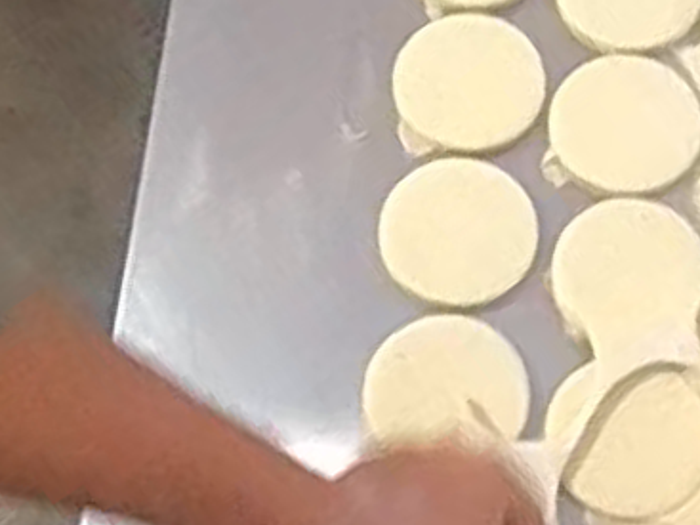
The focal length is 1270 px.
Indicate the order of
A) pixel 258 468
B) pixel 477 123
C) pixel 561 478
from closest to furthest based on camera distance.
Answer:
pixel 258 468, pixel 561 478, pixel 477 123

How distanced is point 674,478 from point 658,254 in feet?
0.457

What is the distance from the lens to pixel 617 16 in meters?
0.845

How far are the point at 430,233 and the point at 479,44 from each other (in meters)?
0.139

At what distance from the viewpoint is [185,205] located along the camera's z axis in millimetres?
812

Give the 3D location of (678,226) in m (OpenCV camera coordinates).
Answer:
(0.208, -0.023, 0.800)

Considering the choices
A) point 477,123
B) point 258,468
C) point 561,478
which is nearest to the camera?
point 258,468

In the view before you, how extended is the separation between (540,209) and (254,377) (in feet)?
0.685

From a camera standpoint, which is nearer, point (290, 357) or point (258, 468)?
point (258, 468)

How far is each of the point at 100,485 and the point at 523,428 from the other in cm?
32.8

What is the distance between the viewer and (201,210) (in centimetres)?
81.1

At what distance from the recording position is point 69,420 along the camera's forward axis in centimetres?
47.2

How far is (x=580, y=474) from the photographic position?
745mm

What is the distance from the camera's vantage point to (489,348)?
765 millimetres

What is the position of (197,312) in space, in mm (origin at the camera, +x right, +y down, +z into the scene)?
(-94, 31, 792)

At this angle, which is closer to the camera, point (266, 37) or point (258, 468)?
point (258, 468)

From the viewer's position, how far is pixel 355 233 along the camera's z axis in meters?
0.800

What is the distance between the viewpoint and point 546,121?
2.699ft

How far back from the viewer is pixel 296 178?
813 millimetres

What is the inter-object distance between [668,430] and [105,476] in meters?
0.384

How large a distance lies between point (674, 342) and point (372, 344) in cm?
18.2

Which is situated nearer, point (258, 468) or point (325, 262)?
point (258, 468)

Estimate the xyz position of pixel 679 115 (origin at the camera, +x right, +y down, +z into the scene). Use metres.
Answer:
(0.216, -0.096, 0.824)
